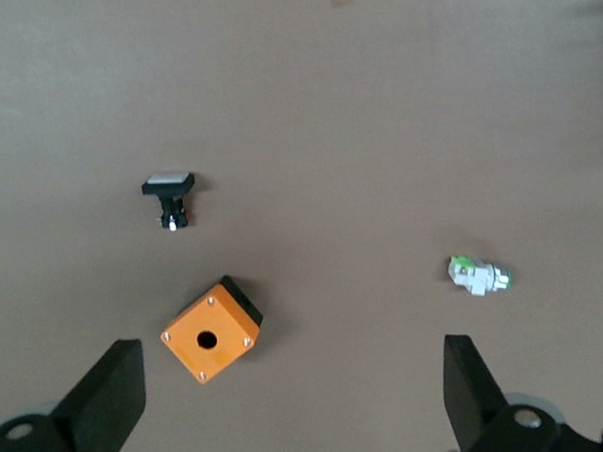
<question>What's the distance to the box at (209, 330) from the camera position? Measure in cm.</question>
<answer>53</answer>
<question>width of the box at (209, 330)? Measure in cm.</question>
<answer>9</answer>
